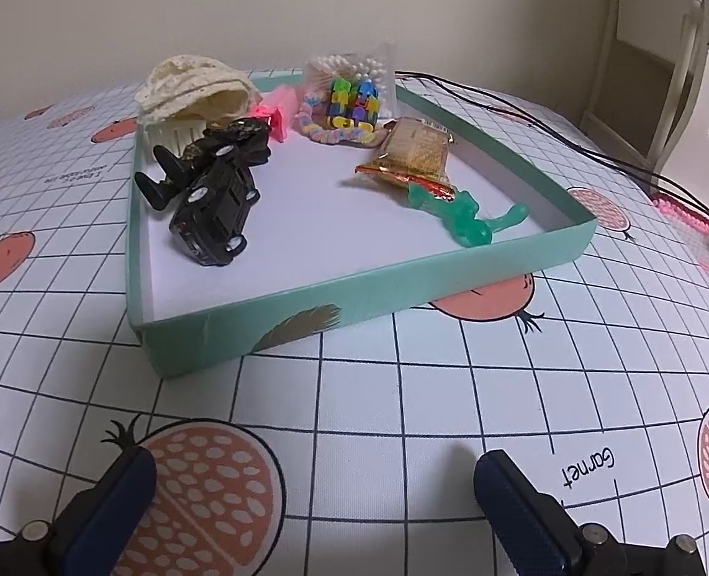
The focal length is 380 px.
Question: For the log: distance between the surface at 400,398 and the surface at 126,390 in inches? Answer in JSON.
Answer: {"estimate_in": 4.0}

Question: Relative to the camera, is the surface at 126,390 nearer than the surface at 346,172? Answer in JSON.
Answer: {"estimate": true}

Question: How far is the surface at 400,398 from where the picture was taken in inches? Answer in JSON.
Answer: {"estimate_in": 5.1}

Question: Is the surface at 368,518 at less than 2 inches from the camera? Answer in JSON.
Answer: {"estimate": false}

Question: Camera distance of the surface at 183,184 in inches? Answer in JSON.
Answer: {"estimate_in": 6.7}

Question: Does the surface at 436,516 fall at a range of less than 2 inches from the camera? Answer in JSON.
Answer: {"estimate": false}

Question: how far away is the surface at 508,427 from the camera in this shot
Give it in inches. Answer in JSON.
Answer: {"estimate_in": 4.9}

